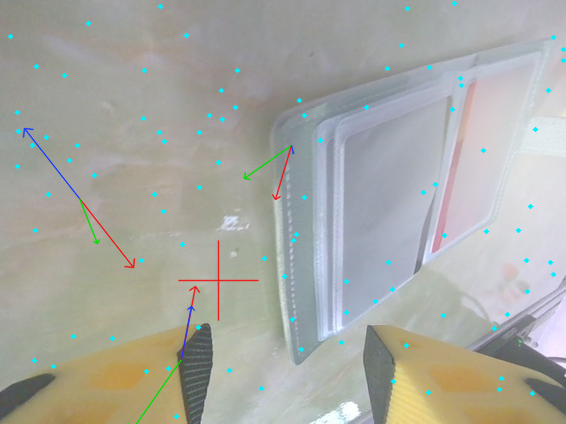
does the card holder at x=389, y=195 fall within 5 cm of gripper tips No.
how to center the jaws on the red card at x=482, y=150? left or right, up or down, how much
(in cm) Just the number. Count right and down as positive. (+9.8, -1.4)
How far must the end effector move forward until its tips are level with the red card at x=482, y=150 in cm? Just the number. 10.2
